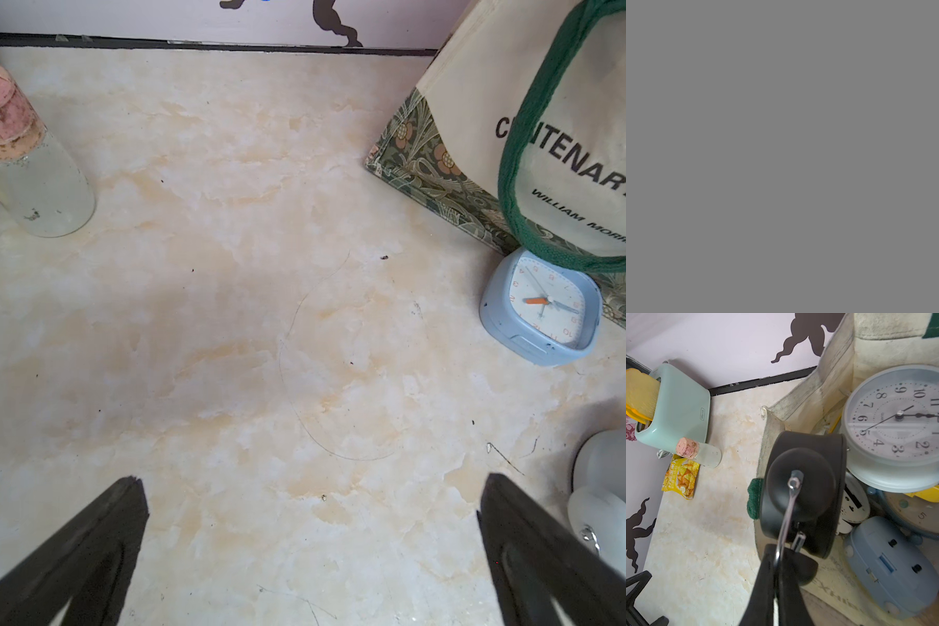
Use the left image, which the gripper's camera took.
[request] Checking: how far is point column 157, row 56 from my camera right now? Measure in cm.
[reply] 39.3
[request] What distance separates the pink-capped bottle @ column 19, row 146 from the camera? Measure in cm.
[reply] 22.6
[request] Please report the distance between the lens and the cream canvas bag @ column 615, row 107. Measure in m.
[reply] 0.187
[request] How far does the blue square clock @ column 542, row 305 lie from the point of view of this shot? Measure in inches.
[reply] 12.7
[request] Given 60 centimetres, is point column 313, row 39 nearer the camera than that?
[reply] yes
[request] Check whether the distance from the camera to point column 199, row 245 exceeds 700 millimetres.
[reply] no
